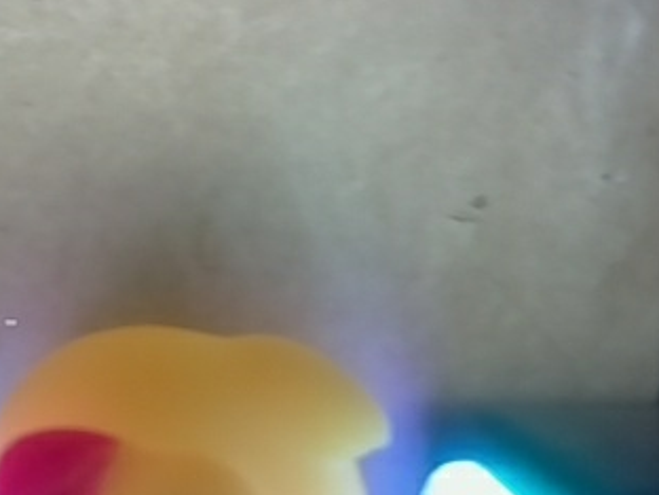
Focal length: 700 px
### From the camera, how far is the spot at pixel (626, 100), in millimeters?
Roughly 68 millimeters.

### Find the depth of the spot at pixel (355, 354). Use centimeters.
Roughly 6.5 centimeters.

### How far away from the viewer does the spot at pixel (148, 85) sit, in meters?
Roughly 0.056 meters.

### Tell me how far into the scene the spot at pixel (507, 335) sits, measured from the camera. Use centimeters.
Roughly 6.7 centimeters.

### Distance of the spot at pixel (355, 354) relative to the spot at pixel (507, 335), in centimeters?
Roughly 1.4 centimeters.

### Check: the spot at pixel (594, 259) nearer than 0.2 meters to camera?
Yes.

